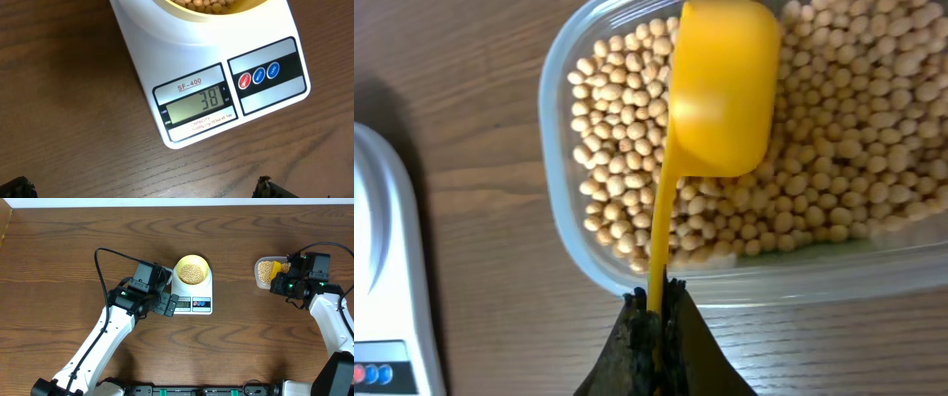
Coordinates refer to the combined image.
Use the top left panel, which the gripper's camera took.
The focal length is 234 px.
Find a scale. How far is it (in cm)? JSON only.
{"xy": [138, 41], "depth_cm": 20.4}
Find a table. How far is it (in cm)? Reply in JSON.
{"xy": [22, 90], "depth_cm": 22.2}
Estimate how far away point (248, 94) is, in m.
0.216
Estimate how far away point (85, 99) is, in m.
0.226
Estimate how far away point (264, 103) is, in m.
0.219
